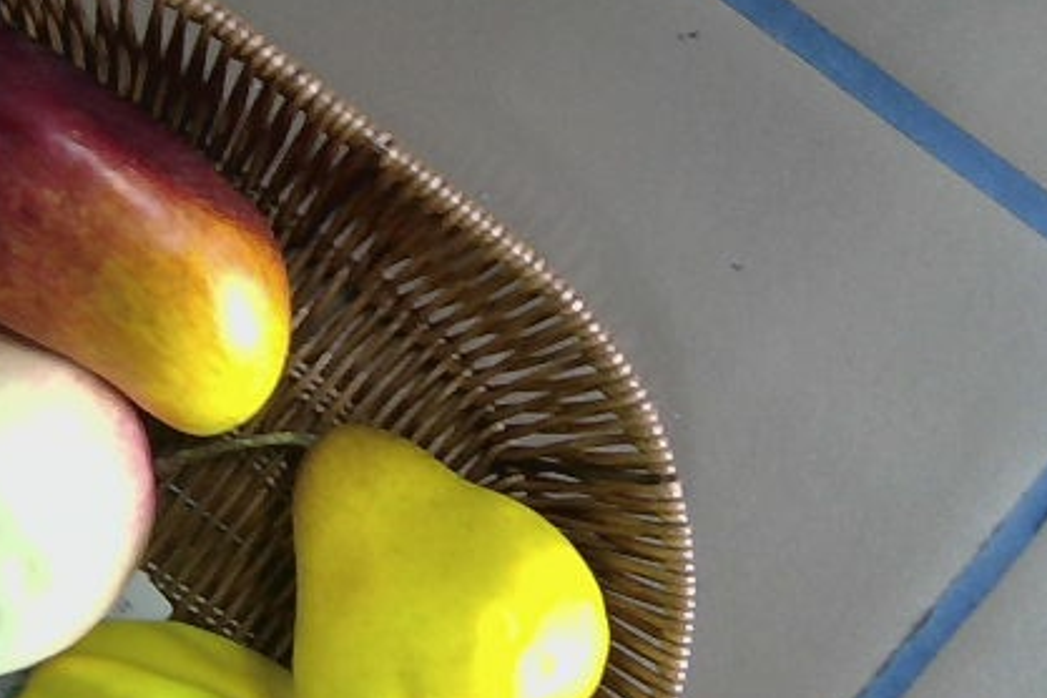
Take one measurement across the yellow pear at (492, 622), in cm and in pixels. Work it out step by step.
Actual span ≈ 7.3 cm
Endpoints: (297, 622), (606, 622)
Span in the image = 606 - 297 = 309 px
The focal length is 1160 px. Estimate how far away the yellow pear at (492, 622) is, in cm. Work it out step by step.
Distance from the camera = focal length × actual span / span in the image = 1160 × 7.3 / 309 = 27.4 cm
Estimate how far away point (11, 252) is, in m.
0.26
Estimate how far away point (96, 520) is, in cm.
26.3
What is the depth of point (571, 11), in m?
0.31
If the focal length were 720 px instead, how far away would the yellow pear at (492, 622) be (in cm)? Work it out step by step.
Distance from the camera = focal length × actual span / span in the image = 720 × 7.3 / 309 = 17.0 cm
